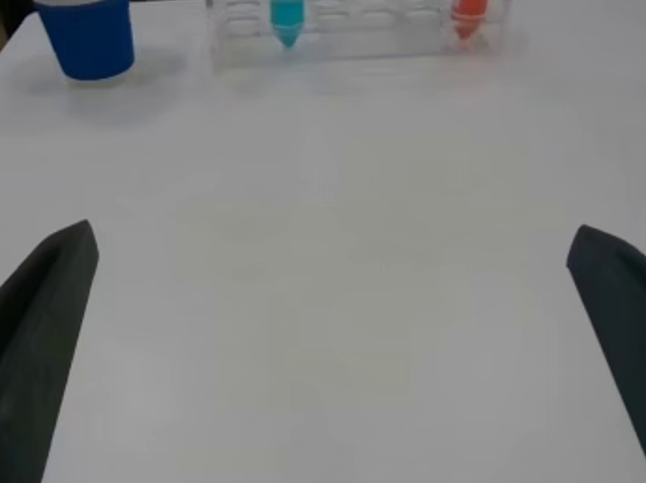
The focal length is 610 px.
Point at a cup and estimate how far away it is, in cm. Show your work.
Location: (73, 15)
Edges: (40, 14), (128, 6)
Span in the image = sqrt((128 - 40)^2 + (14 - 6)^2) = 88 px
Real span ≈ 6.3 cm
Depth = focal length * real span / span in the image = 610 * 6.3 / 88 = 43.7 cm
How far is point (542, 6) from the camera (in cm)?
57.1
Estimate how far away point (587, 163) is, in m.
0.39
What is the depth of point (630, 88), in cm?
45.2
